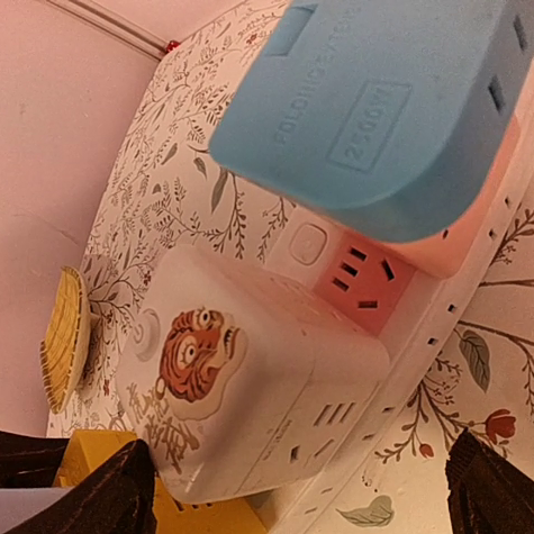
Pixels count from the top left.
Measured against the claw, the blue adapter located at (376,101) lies right.
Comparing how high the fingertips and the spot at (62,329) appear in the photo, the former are lower.
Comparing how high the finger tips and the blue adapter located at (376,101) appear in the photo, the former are lower.
